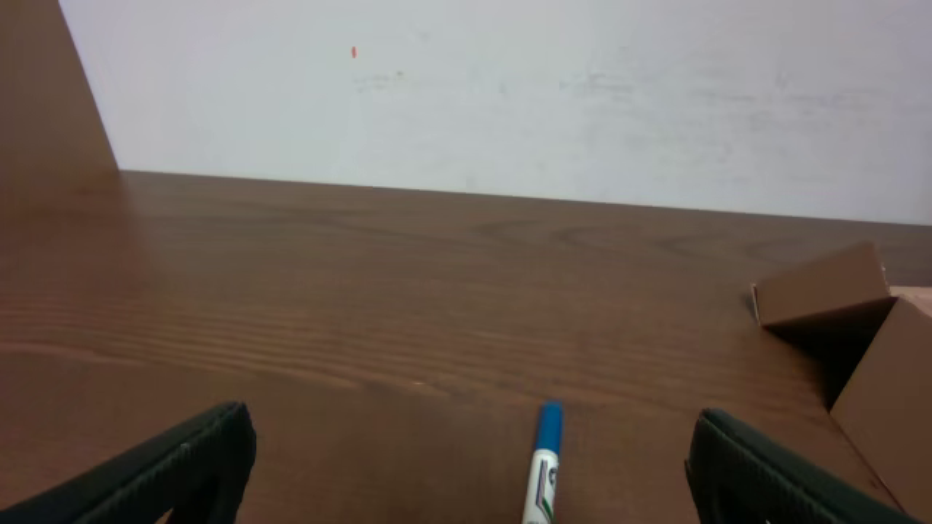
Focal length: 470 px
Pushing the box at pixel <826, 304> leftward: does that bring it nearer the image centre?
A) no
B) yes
B
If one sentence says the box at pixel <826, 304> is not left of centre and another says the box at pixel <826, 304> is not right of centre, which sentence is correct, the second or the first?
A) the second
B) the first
B
